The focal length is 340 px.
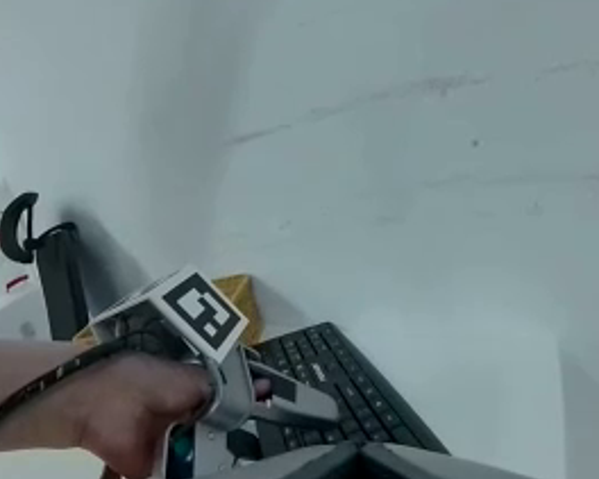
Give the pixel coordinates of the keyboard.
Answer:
(334, 373)

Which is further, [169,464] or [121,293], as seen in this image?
[121,293]

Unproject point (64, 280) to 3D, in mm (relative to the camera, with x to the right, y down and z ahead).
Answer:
(-554, 81, 745)

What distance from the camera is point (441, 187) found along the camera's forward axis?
359mm

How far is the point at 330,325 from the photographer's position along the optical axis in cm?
50.9

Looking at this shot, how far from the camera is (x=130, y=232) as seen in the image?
28.27 inches

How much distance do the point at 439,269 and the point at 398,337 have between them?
12.5 centimetres

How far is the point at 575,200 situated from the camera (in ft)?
0.925

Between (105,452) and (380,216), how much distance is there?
0.359 metres

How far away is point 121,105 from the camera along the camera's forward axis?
1.961ft

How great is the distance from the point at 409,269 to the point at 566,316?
7.93 inches

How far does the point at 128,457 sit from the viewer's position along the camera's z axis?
0.191 metres

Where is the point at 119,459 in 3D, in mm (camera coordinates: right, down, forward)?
(-125, 139, 190)

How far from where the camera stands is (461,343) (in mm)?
401

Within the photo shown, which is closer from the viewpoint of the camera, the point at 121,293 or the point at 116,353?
the point at 116,353

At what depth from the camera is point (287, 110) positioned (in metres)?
0.430

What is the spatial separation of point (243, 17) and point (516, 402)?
23.42 inches

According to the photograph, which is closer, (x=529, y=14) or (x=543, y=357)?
(x=529, y=14)
